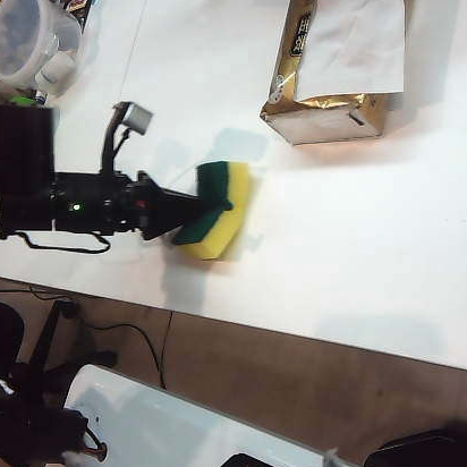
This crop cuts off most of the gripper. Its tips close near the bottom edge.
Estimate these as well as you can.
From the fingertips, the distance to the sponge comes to 43.0 cm.
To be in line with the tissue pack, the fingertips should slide 6.5 cm right.
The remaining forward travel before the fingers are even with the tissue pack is 35.8 cm.
